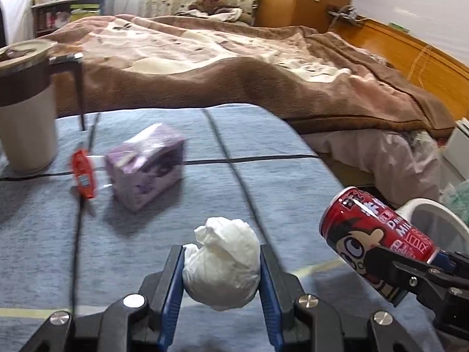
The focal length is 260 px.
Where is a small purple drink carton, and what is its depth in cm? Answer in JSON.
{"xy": [141, 168], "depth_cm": 19.2}
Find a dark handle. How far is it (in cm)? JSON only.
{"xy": [69, 62], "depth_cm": 20.1}
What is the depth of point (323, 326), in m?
0.063
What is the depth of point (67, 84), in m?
0.426
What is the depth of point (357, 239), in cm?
14.5
